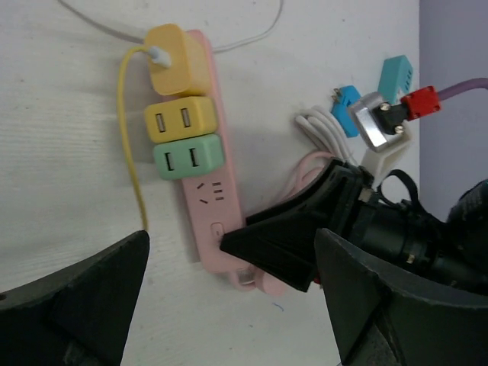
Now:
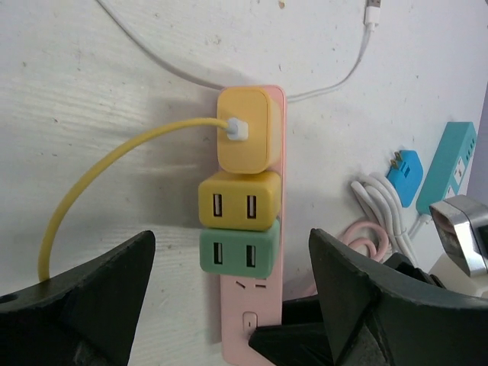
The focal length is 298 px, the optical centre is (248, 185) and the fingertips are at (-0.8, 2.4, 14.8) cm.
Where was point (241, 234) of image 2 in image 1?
[183, 141]
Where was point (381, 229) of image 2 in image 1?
[332, 155]
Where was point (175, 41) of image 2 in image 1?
[109, 8]
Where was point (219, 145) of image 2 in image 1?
[152, 76]
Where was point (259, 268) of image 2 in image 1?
[202, 166]
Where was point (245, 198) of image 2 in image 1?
[179, 112]
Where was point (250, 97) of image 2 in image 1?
[167, 31]
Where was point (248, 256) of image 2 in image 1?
[192, 158]
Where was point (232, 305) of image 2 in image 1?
[200, 219]
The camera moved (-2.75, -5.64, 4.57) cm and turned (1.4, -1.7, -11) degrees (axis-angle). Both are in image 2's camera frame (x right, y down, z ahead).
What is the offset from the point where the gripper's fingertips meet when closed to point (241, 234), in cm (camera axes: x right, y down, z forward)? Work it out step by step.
Same point in image 1: (183, 141)
Lens distortion: small
Without the rotation = (183, 141) rotated by (-1.4, 1.7, 11) degrees = (201, 138)
Shift in y = 138 − 234 = -96 px
Pixels from centre = 138 − 185 = -47 px
Depth = (focal length × move down − pixels from centre × move ahead) ÷ shift = (298 × (-5.64) − (-47) × 4.57) ÷ (-96) = (-1680.72 − (-214.79)) ÷ (-96) = -1465.93 ÷ (-96) = 15.3 cm
Right of the camera = (x − centre x) × depth ÷ focal length = (241 − 248) × 15.3 ÷ 298 = -0.4 cm
Down from the camera = (y − centre y) × depth ÷ focal length = (234 − 185) × 15.3 ÷ 298 = 2.5 cm
From the fingertips = (right, down, depth) − fingertips = (-0.4, 2.5, 15.3) − (-0.8, 2.4, 14.8) = (0.4, 0.1, 0.5) cm
Is that point where the fingertips would close? yes
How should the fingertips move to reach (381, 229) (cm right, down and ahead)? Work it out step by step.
Same point in image 1: (332, 155)
Lens distortion: small
Without the rotation = (332, 155) rotated by (-1.4, 1.7, 11) degrees = (345, 180)
Shift in y = 180 − 229 = -49 px
Pixels from centre = 180 − 185 = -5 px
Depth = (focal length × move down − pixels from centre × move ahead) ÷ shift = (298 × (-5.64) − (-5) × 4.57) ÷ (-49) = (-1680.72 − (-22.85)) ÷ (-49) = -1657.87 ÷ (-49) = 33.8 cm
Right of the camera = (x − centre x) × depth ÷ focal length = (381 − 248) × 33.8 ÷ 298 = 15.1 cm
Down from the camera = (y − centre y) × depth ÷ focal length = (229 − 185) × 33.8 ÷ 298 = 5.0 cm
From the fingertips = (right, down, depth) − fingertips = (15.1, 5.0, 33.8) − (-0.8, 2.4, 14.8) = (15.9, 2.6, 19.0) cm
Is that point where the fingertips would close? no
